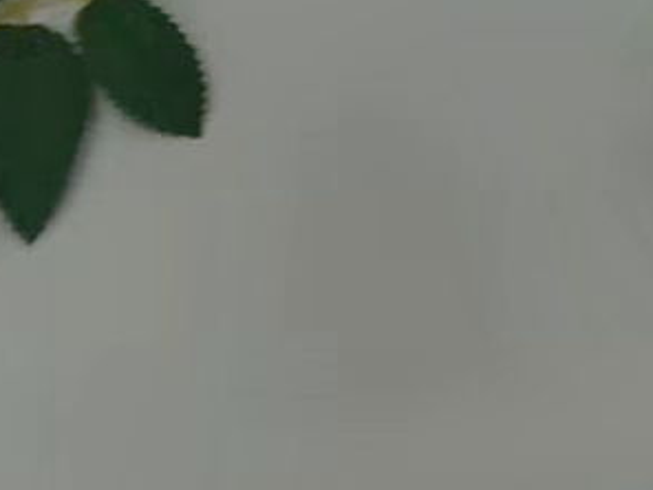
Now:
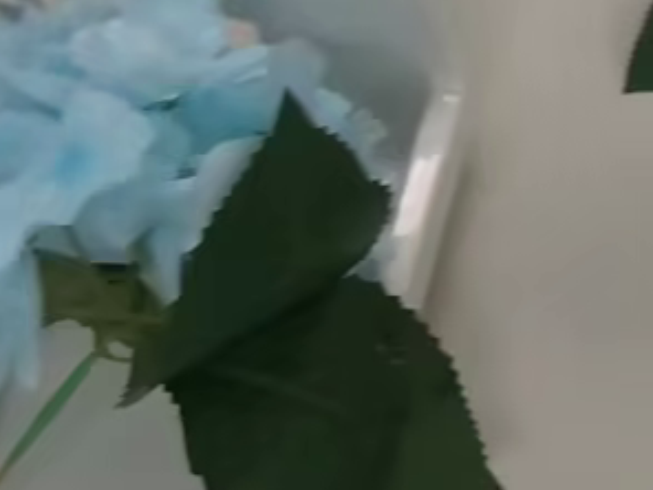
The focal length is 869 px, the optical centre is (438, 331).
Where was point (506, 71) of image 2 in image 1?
out of view
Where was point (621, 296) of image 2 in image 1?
out of view
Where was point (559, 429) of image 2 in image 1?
out of view
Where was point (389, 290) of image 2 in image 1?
out of view
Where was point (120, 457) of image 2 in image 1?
out of view
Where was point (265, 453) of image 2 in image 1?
out of view
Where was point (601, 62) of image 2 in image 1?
out of view
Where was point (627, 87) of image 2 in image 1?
out of view
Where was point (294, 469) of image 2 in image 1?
out of view
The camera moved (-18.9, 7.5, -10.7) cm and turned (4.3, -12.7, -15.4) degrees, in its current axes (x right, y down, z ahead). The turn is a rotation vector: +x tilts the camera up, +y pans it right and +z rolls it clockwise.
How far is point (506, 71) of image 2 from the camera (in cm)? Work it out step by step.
Match in image 1: out of view, so can't triangulate
Depth ≈ 35.9 cm
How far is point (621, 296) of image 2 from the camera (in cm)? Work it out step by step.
Match in image 1: out of view, so can't triangulate
Depth ≈ 33.8 cm
